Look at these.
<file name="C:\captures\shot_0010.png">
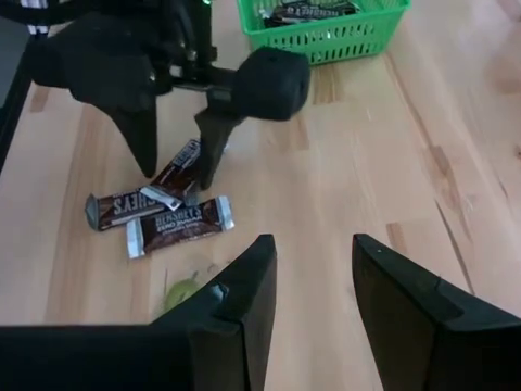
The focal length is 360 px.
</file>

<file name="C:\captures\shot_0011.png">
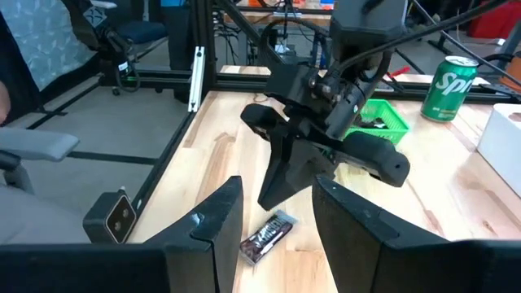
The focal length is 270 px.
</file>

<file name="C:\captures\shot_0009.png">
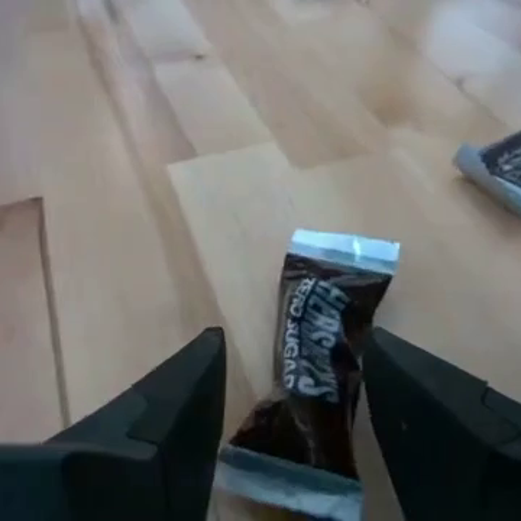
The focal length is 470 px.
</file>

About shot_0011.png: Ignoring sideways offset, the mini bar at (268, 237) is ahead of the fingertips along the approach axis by 15.8 centimeters.
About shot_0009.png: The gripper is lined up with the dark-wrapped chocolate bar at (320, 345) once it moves 0.6 centimeters to the right and 0.1 centimeters up.
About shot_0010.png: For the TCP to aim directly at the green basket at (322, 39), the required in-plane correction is 2.1 centimeters to the right and 7.3 centimeters up.
